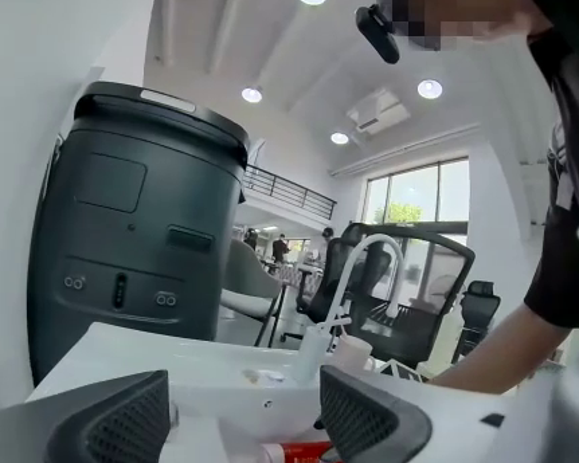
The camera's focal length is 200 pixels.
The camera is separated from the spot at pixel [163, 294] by 41.1 centimetres.
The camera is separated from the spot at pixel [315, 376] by 37.0 centimetres.
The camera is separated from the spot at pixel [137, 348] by 24.8 centimetres.
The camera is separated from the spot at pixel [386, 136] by 537.0 centimetres.
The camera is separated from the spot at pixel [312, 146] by 655.2 centimetres.
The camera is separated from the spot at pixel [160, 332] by 39.6 centimetres.
